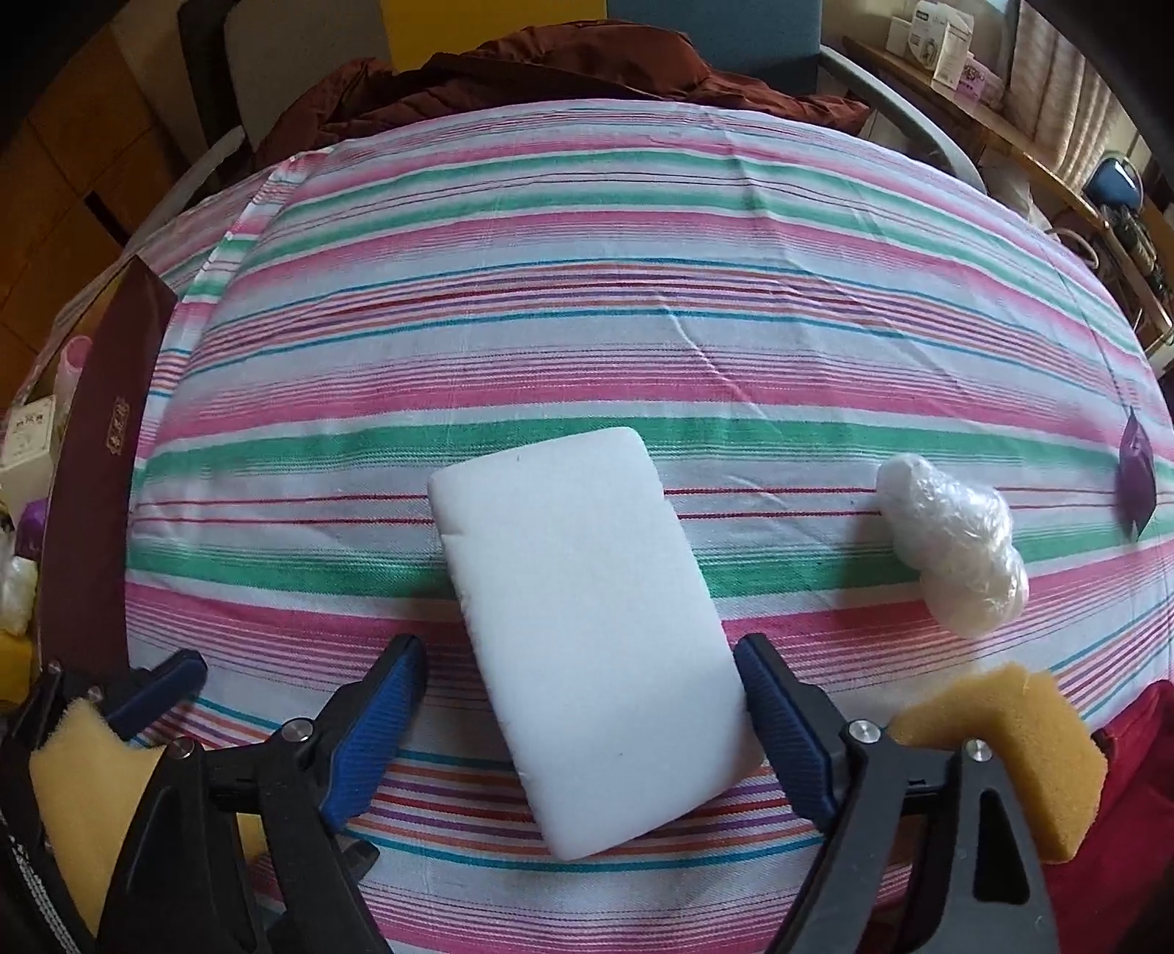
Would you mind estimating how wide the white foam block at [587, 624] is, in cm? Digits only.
5.4
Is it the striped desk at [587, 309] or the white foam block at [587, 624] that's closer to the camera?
white foam block
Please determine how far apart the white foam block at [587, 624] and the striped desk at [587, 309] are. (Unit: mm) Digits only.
115
